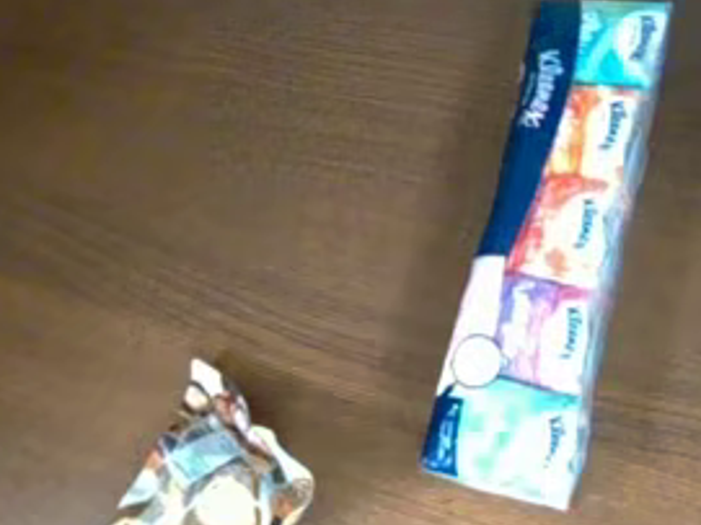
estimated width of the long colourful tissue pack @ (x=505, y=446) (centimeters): 6.8
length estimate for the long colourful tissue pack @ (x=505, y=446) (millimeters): 267
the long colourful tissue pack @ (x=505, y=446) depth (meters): 0.403
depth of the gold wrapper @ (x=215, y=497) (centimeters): 44.2
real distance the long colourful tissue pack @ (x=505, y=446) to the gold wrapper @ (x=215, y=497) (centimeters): 15.5
